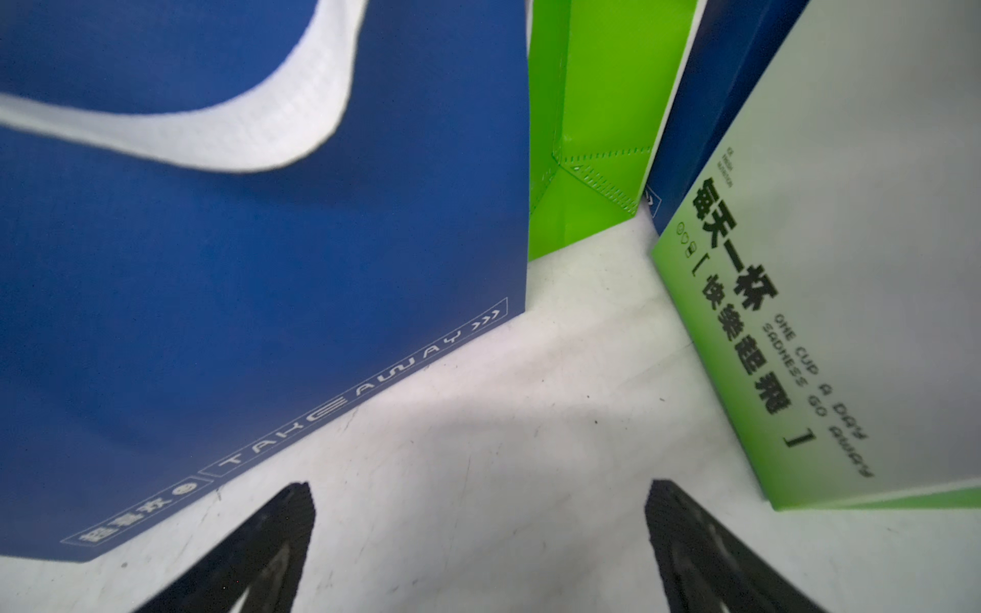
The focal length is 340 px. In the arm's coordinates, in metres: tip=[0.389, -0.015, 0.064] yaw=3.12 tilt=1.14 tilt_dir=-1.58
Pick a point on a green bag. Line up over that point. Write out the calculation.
Green bag: pixel (608, 54)
Spot straight below the gripper: (481, 529)
Error right in the picture ≈ 0.049 m
Error up in the picture ≈ 0.131 m
Picture right, in the arm's axes = (cos(yaw), sin(yaw)) = (cos(3.12), sin(3.12)) = (-1.000, 0.022)
Picture up, in the arm's axes = (-sin(yaw), cos(yaw)) = (-0.022, -1.000)
Move = error right × picture right + error up × picture up = 0.049 × (-1.000, 0.022) + 0.131 × (-0.022, -1.000) = (-0.052, -0.130) m
Target = tip + move = (0.389, -0.015) + (-0.052, -0.130) = (0.337, -0.145) m
Length of the move = √((-0.052)² + (-0.130)²) = 0.140 m
Lined up already (within 0.02 m)? 0.140 ≥ 0.02, so no
